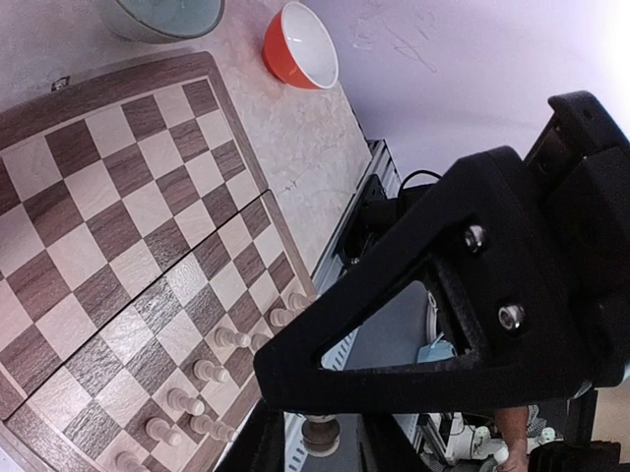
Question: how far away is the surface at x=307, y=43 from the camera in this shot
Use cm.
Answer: Depth: 40.2 centimetres.

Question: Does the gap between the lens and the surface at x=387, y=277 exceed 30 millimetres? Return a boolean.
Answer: true

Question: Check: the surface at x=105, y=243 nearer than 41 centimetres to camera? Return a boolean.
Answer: true

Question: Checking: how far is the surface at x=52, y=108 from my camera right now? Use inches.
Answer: I'd estimate 6.3 inches.

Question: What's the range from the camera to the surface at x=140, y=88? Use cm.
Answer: It's about 21.6 centimetres away.

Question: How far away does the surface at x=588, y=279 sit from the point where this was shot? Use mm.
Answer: Depth: 59 millimetres.

